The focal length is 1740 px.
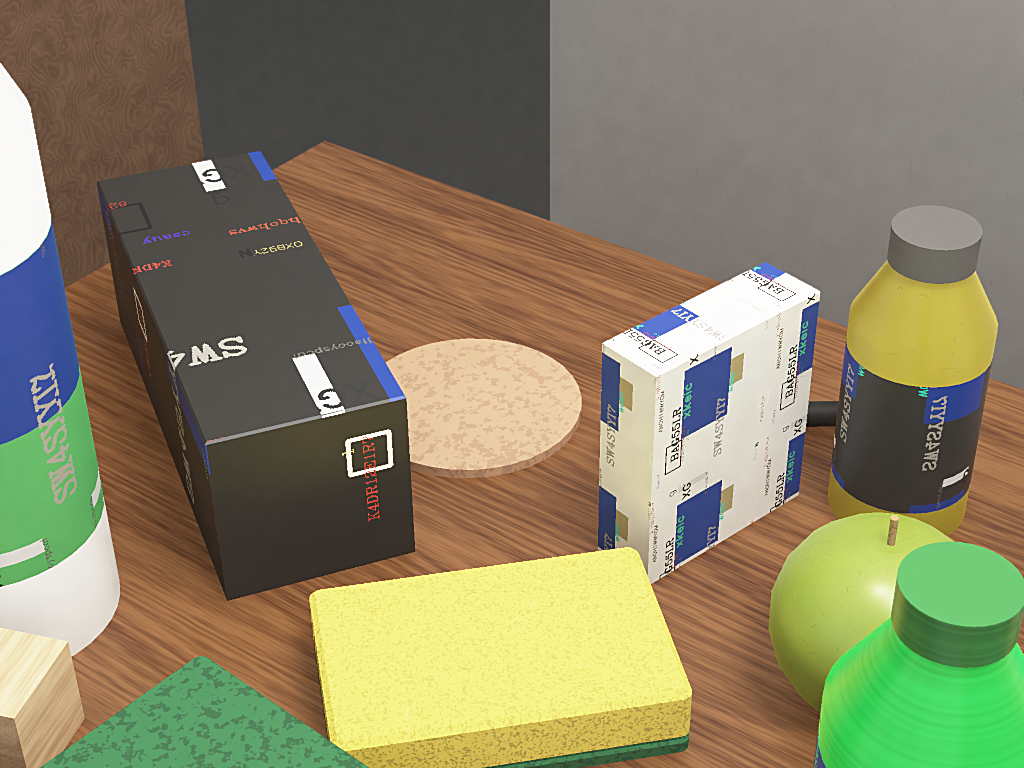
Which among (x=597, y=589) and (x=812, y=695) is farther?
(x=597, y=589)

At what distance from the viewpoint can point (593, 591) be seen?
57.4cm

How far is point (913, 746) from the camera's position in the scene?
0.413 m

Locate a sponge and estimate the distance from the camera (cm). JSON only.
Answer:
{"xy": [502, 666], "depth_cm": 54.6}

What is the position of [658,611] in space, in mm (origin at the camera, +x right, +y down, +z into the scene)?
(48, 74, 567)

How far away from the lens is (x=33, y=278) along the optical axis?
0.518 metres

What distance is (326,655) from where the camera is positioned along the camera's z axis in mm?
551

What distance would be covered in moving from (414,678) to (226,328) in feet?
0.516

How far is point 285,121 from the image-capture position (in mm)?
2259

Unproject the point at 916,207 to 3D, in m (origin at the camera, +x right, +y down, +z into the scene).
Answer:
(0.138, -0.060, 0.595)

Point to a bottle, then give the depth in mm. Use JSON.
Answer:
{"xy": [915, 375], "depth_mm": 589}

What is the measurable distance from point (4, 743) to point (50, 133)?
436mm

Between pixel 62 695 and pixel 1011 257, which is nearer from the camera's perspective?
pixel 62 695

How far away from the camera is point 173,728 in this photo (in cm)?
51.5

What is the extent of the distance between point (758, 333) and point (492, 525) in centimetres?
12.7

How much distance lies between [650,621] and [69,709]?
18.8cm

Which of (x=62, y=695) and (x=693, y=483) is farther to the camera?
(x=693, y=483)

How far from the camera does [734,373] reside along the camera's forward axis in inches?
23.24

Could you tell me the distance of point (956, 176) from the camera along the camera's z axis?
3.063ft
